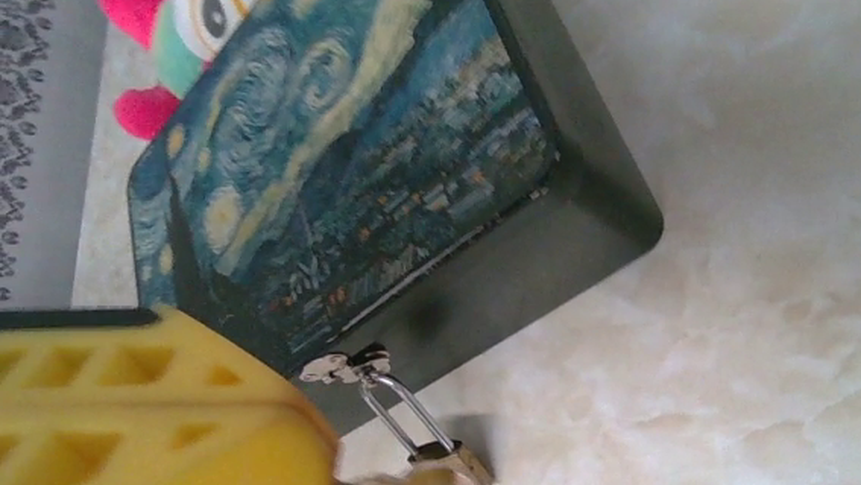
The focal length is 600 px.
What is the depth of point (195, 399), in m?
0.083
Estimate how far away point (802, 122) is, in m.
0.207
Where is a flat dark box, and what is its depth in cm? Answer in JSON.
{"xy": [363, 151], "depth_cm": 21.3}
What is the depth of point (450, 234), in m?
0.183
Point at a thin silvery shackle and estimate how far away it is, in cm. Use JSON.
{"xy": [435, 426], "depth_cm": 25.1}
